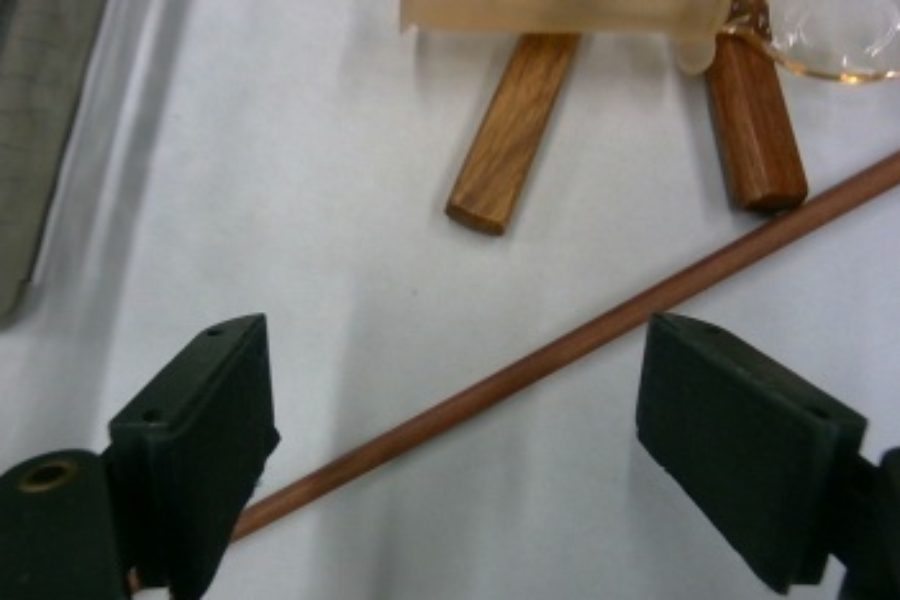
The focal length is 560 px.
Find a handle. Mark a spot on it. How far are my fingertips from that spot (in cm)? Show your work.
Where the fingertips would meet: pixel (463, 340), depth: about 11.2 cm
Handle: pixel (483, 201), depth: about 13.4 cm
Forward = object depth - fingertip depth = 13.4 - 11.2 = 2.2 cm
Right of the fingertips: about 0.7 cm
Down from the fingertips: about -3.2 cm
Straight-line distance = sqrt(forward^2 + right^2 + down^2) = sqrt(2.2^2 + 0.7^2 + (-3.2)^2) = 3.9 cm
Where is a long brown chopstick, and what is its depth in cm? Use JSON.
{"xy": [462, 406], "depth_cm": 13.5}
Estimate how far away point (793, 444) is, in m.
0.066
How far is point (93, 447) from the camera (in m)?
0.137
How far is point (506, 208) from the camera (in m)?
0.134
